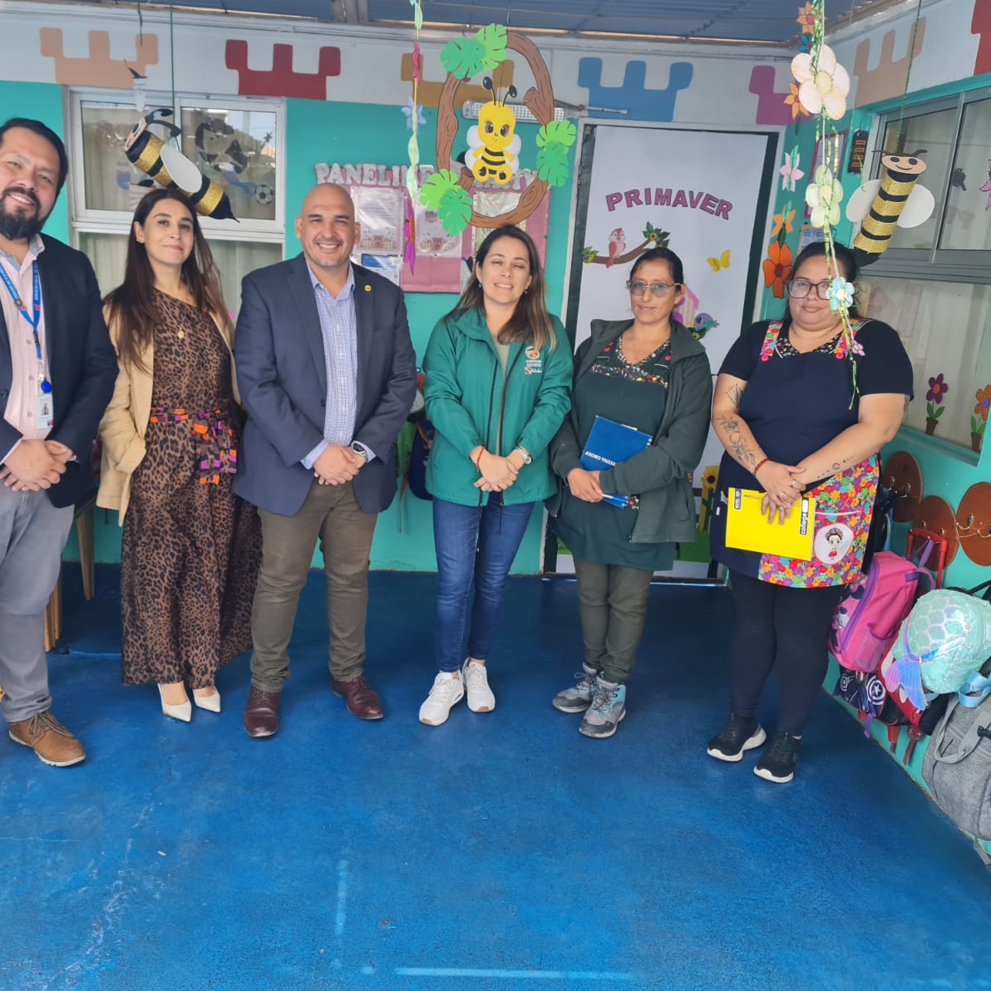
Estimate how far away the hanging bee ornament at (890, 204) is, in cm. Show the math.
Edges: (920, 156), (858, 266)
Real size: about 34.9 cm
Size in the image = sqrt((920 - 858)^2 + (266 - 156)^2) = 126 px
Focal length: about 880 px
Depth = focal length * real size / size in the image = 880 * 34.9 / 126 = 243.7 cm
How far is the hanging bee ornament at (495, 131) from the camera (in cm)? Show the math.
Edges: (492, 78), (476, 181)
Real size: about 33.3 cm
Size in the image = sqrt((492 - 476)^2 + (181 - 78)^2) = 104 px
Depth = focal length * real size / size in the image = 880 * 33.3 / 104 = 281.8 cm
